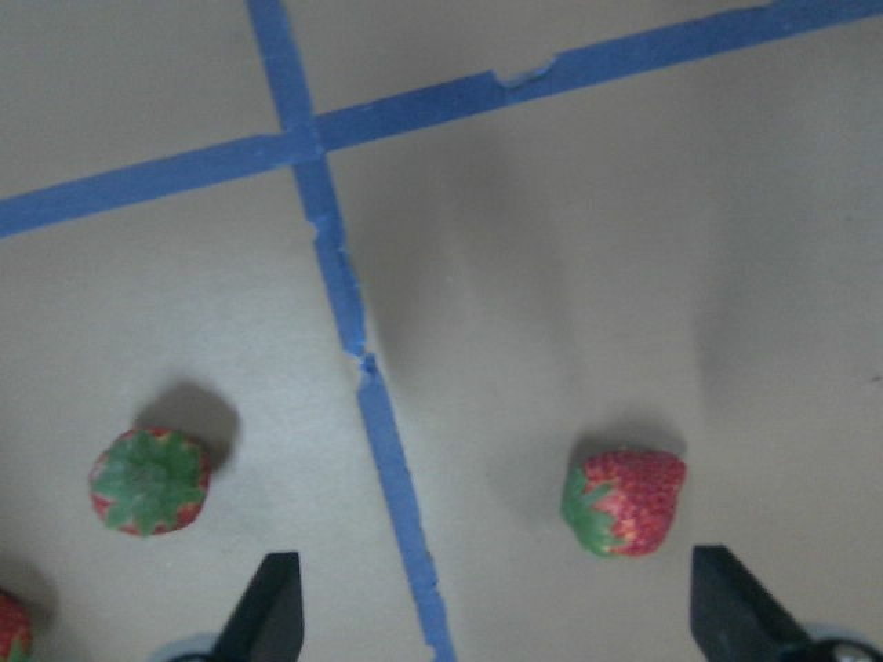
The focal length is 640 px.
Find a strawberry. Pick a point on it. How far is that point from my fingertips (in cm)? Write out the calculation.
Where the fingertips would meet: at (492, 563), depth ≈ 16.0 cm
Strawberry: at (621, 497), depth ≈ 17.8 cm
Forward = object depth - fingertip depth = 17.8 - 16.0 = 1.8 cm
Right of the fingertips ≈ 3.7 cm
Down from the fingertips ≈ -1.2 cm
Straight-line distance = √(forward² + right² + down²) = √(1.8² + 3.7² + (-1.2)²) = 4.3 cm
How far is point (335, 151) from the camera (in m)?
0.174
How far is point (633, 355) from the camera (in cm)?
19.3
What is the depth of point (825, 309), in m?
0.189
